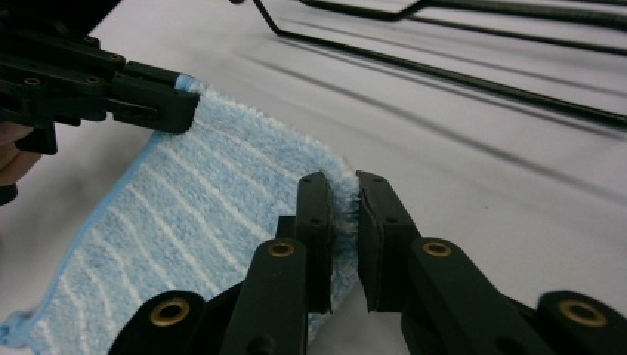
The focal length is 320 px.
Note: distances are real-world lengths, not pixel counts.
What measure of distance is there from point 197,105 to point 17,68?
0.07 meters

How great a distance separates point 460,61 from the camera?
0.15m

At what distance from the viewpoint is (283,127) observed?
132 millimetres

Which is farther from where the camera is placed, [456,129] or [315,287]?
[456,129]

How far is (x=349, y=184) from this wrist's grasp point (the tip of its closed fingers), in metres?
0.01

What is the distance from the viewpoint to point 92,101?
146mm

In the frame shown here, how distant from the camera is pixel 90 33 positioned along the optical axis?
380mm

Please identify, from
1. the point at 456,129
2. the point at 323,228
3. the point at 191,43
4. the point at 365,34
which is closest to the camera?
the point at 323,228

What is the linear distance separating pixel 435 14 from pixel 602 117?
3.66 inches

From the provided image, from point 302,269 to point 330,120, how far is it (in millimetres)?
112

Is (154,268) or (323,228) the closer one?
(323,228)

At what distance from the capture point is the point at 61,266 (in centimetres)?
17.2

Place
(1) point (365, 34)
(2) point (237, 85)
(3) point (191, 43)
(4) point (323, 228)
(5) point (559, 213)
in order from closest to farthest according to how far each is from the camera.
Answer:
(4) point (323, 228) < (5) point (559, 213) < (1) point (365, 34) < (2) point (237, 85) < (3) point (191, 43)

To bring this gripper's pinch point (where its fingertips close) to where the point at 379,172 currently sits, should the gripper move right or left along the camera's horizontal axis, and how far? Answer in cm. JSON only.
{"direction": "right", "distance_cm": 2.0}

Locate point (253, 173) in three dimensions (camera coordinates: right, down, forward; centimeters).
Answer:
(-2.6, -0.2, 14.1)

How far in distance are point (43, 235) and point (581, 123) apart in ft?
1.01

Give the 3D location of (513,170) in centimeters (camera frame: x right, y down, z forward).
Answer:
(7.4, -0.3, 11.6)

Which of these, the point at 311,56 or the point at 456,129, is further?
the point at 311,56

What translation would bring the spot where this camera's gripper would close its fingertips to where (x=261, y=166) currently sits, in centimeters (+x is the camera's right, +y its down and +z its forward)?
(-3.1, -1.3, 2.8)

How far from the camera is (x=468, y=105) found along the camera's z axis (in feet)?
0.45

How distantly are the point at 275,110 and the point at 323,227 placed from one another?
12.2 cm

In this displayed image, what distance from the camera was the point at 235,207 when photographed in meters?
0.14

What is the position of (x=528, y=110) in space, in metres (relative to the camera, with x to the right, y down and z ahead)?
(0.084, -0.027, 0.124)

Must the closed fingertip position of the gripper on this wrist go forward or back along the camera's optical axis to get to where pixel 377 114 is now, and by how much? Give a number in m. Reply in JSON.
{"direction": "forward", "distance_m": 0.040}

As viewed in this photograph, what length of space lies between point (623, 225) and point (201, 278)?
141mm

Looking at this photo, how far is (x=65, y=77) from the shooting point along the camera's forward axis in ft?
0.46

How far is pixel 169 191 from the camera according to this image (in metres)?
0.17
